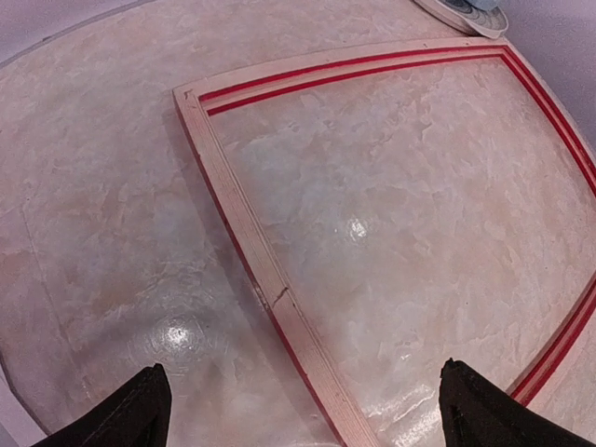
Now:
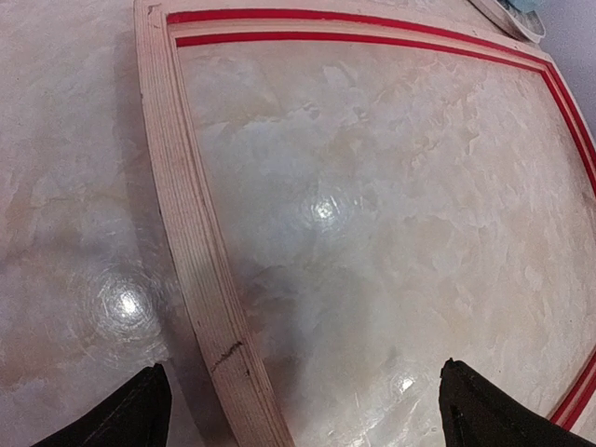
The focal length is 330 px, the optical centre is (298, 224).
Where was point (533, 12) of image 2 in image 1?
[496, 8]
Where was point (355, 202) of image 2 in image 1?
[327, 182]
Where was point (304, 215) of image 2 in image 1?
[292, 192]
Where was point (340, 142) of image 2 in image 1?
[314, 144]
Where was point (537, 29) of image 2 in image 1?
[501, 23]
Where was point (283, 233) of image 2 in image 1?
[279, 204]
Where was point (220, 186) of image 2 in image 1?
[237, 180]
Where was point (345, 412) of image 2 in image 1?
[330, 321]
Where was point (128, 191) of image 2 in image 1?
[181, 187]
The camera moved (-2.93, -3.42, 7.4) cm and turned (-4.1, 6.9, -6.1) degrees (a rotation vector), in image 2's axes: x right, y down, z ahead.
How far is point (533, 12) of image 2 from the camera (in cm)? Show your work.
In image 1: (496, 8)
Lens distortion: too large to triangulate
Estimated depth: about 31.4 cm
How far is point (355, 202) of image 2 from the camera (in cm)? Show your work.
In image 1: (327, 182)
Lens distortion: small
Without the rotation = (327, 182) rotated by (4.1, -6.9, 6.1) degrees = (293, 159)
Parallax in x = 293 - 355 = -62 px
Pixels from centre = 293 - 298 = -5 px
Depth = (focal length * move right - pixels from centre * move ahead) / parallax = (330 * (-2.93) - (-5) * 7.4) / (-62) = (-966.9 - (-37)) / (-62) = -929.9 / (-62) = 15.0 cm
